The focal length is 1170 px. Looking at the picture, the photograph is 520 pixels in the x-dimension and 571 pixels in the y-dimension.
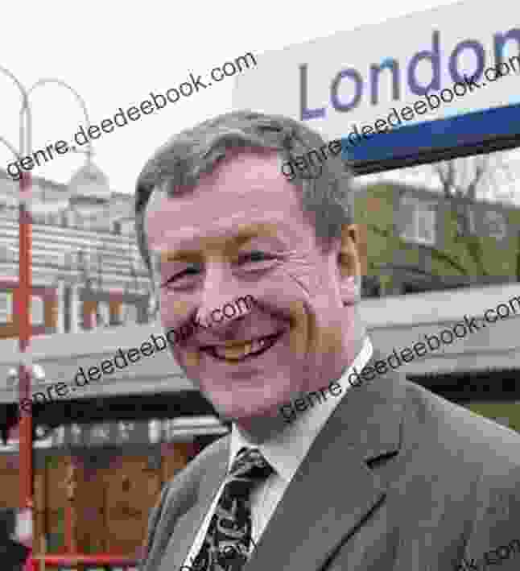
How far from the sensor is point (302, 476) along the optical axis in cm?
188

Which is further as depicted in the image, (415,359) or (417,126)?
(415,359)

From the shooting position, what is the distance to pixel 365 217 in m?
37.6

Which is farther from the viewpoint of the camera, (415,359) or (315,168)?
(415,359)

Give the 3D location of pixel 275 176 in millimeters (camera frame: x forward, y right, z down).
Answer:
(1739, 23, -161)

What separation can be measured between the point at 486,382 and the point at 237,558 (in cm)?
1659

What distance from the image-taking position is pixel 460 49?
8.62 m

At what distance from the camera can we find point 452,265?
36.7 metres

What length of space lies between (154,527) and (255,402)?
0.85 metres

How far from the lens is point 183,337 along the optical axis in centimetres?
183

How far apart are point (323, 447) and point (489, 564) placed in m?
0.36

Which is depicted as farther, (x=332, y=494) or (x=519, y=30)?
(x=519, y=30)

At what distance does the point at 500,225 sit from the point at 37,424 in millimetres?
18257

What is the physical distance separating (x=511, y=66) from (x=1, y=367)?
14.3 meters

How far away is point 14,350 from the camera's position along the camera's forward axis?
20.7 m

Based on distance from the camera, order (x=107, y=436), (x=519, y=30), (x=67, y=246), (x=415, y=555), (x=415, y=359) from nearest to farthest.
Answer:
(x=415, y=555)
(x=519, y=30)
(x=415, y=359)
(x=107, y=436)
(x=67, y=246)

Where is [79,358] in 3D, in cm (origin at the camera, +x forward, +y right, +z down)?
(1941, -299, 121)

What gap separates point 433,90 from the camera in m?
8.77

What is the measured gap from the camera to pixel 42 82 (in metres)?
15.0

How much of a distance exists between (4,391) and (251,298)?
64.6 feet

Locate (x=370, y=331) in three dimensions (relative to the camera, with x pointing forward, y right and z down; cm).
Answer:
(1626, 154, 64)

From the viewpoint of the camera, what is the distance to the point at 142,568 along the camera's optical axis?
2.38 metres

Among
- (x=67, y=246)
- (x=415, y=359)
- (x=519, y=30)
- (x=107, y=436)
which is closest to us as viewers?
(x=519, y=30)
